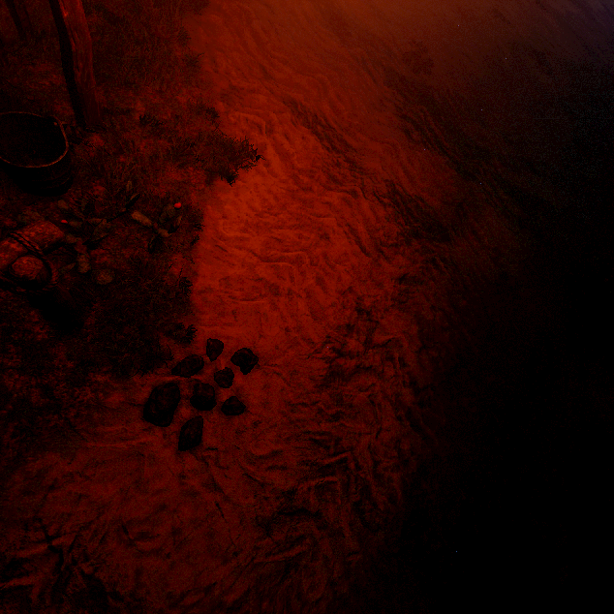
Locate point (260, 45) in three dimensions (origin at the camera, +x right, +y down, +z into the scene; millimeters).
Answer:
(-649, -3621, 4278)

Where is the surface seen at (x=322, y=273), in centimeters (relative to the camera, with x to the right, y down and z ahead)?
(17, -35, 327)

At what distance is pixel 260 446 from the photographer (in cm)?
245

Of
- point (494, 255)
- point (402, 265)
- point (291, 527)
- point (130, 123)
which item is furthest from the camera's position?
point (494, 255)

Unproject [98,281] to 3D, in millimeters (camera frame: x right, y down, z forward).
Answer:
(-1495, -185, 2216)

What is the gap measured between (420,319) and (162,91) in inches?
149

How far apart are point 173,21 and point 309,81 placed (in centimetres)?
178

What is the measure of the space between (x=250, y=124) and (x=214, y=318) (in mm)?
2462

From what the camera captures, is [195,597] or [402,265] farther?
[402,265]

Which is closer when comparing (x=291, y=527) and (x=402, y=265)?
(x=291, y=527)

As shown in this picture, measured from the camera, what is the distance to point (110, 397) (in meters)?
2.19

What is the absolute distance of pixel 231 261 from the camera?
2.94m

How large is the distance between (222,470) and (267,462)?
35 cm

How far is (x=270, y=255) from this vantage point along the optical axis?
315 cm

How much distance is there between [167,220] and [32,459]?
6.25ft

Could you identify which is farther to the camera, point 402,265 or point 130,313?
point 402,265

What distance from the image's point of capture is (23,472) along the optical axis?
1.88 meters

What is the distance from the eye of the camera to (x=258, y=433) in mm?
2493

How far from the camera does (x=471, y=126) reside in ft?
19.3

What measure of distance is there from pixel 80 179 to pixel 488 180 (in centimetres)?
592

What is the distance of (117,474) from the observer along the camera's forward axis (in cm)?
207

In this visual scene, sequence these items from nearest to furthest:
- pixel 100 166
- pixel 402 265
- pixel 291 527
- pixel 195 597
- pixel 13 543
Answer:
pixel 13 543
pixel 195 597
pixel 291 527
pixel 100 166
pixel 402 265

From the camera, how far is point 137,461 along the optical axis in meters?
2.14
